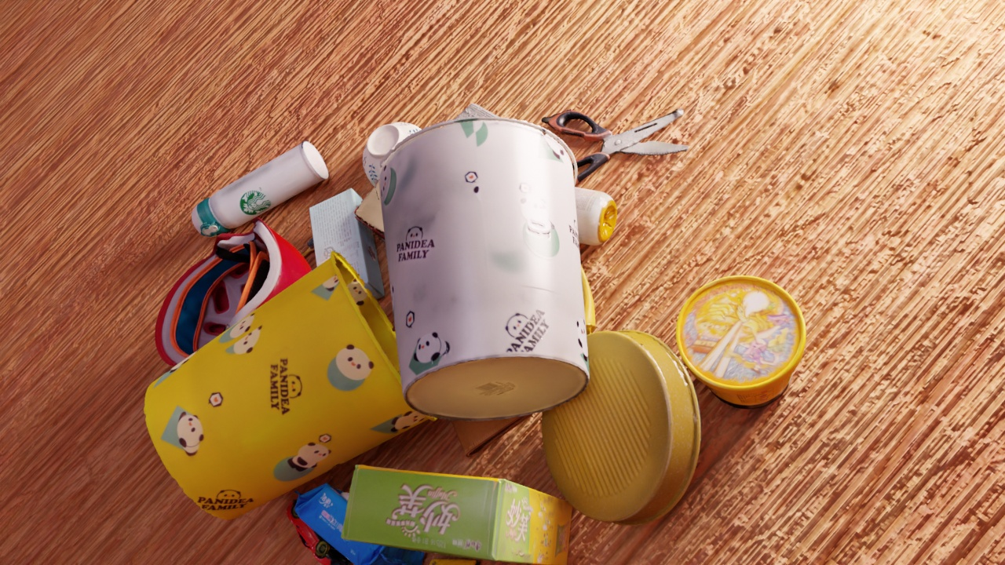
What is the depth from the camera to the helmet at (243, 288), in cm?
99.6
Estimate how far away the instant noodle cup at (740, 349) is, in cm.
73.3
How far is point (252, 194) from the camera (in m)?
1.109
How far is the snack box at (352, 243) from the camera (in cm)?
103.4
